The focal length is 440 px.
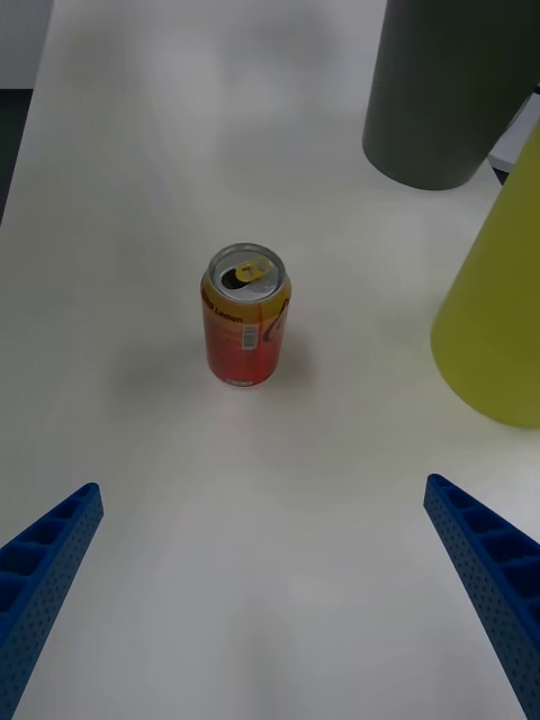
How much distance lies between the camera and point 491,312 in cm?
33.8

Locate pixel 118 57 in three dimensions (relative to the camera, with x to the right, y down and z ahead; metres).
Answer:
(-0.215, -0.448, 0.640)

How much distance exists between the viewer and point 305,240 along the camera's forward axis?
0.495 metres

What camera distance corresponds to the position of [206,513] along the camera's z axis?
339 mm

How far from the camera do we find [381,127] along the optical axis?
0.532 metres

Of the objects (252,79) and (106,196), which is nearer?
(106,196)

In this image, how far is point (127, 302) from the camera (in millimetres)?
427

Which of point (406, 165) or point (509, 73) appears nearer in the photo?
point (509, 73)

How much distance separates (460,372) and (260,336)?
19.6cm

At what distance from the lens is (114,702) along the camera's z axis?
0.275 m

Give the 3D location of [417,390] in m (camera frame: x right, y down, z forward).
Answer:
(0.141, 0.025, 0.409)

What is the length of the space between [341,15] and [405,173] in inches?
17.46

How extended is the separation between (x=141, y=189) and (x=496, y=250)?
0.384 meters

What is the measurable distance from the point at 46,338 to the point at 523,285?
1.268ft

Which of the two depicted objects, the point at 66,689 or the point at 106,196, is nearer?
the point at 66,689

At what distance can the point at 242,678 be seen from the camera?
0.288 metres

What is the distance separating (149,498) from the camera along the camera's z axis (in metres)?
0.339

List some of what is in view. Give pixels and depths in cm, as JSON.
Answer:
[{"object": "can", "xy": [246, 316], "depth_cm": 30.1}, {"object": "green bin", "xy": [495, 316], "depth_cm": 33.4}]
